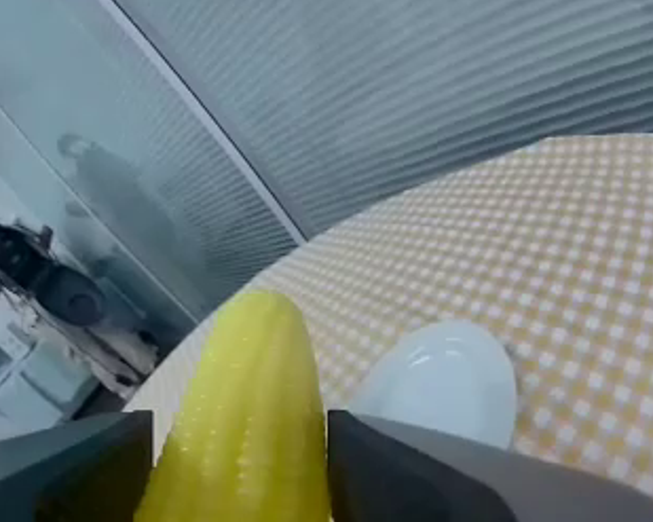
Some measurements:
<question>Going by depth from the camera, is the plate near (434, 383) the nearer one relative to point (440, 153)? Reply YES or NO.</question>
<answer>YES.</answer>
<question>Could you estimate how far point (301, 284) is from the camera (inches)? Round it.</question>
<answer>20</answer>
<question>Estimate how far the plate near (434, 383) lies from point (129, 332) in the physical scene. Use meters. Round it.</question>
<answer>2.17</answer>
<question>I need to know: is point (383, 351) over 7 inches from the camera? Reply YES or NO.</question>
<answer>YES.</answer>
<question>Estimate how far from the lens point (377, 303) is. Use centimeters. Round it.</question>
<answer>37</answer>
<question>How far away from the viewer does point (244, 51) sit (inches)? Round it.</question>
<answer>21</answer>
